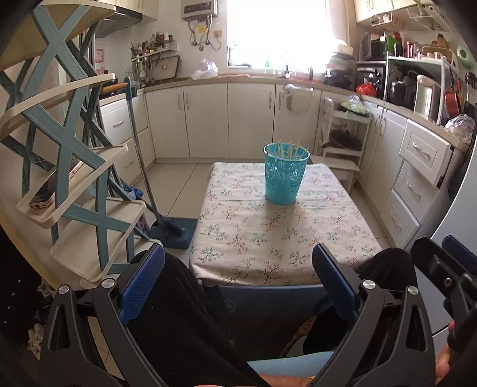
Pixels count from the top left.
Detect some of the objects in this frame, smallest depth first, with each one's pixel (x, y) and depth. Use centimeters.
- floral tablecloth: [241, 237], 45.0 cm
- turquoise plastic basket: [283, 177], 49.2 cm
- blue flat mop: [177, 233], 92.9 cm
- white plastic bag: [353, 103], 102.1 cm
- red plastic bag: [366, 88], 104.0 cm
- white plastic bag: [208, 69], 132.3 cm

